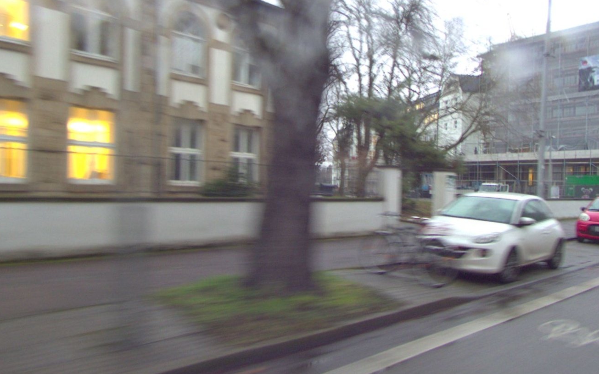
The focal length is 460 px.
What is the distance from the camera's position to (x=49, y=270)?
674 cm

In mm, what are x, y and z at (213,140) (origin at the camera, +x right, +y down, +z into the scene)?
(-3084, -1605, 16247)

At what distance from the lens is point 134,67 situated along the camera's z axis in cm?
400

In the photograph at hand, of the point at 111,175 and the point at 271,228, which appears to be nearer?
the point at 271,228

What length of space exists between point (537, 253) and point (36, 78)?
1305 cm

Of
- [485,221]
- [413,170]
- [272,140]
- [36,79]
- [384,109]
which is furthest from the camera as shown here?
[384,109]

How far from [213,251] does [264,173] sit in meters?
3.81

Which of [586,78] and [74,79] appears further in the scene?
[586,78]

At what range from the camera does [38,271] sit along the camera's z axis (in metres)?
6.68

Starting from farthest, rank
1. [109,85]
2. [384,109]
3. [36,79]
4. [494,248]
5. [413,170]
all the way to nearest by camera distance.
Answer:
[384,109] > [413,170] > [109,85] > [36,79] > [494,248]

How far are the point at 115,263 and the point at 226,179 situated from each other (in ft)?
9.58

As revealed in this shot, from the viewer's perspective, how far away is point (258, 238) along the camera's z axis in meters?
5.47

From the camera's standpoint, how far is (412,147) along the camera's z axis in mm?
21095

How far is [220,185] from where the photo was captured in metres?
9.70

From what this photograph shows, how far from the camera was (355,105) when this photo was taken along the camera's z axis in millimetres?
21931

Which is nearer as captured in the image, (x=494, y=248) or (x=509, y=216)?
(x=494, y=248)

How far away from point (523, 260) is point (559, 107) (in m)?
57.2

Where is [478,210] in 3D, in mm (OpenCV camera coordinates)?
(3823, 474, 9826)

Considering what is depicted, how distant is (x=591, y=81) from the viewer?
54.0 metres

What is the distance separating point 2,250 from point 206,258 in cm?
314

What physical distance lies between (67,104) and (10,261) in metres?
7.38

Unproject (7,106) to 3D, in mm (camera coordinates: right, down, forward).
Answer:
(-8191, -2184, 12650)

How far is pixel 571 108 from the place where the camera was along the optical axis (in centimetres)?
5548
